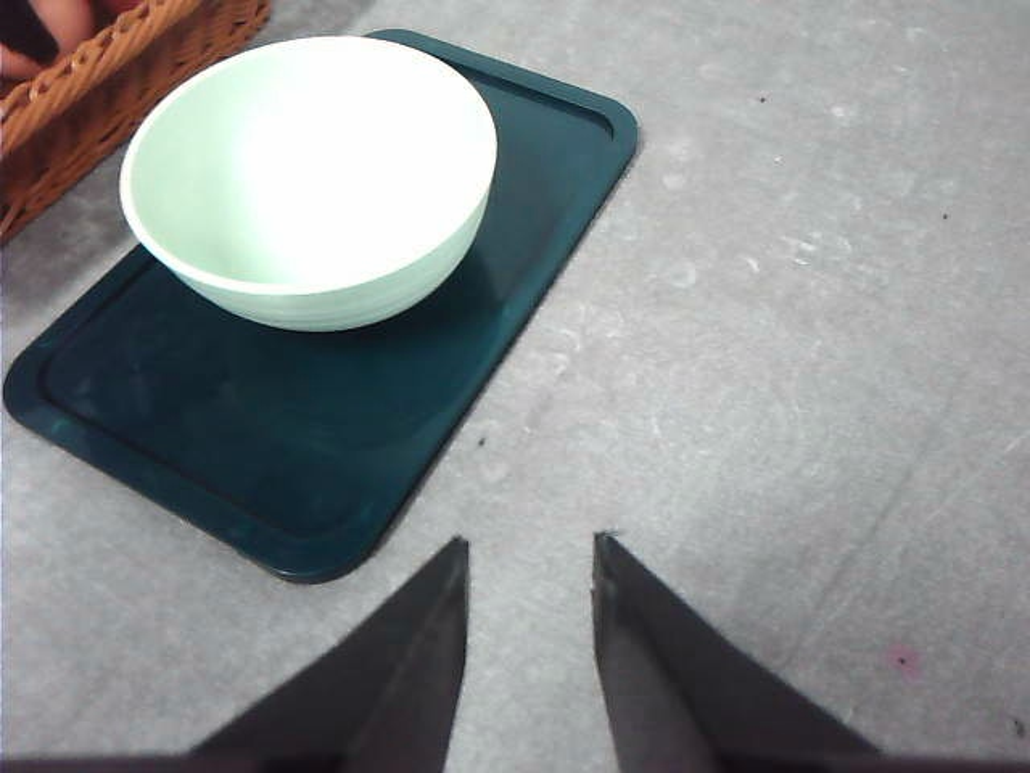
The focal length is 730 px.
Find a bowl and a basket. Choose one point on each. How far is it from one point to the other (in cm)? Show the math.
Bowl: pixel (309, 177), depth ≈ 31.4 cm
Basket: pixel (66, 116), depth ≈ 30.9 cm
Difference in the image plane ≈ 10.4 cm
Depth difference = 31.4 − 30.9 = 0.5 cm
Total distance = √(difference in the image plane² + depth difference²) = √(10.4² + 0.5²) = 10.4 cm
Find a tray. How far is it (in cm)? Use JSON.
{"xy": [284, 442], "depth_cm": 27.0}
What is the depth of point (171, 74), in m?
0.352
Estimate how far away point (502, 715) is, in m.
0.227
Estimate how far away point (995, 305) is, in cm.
30.9
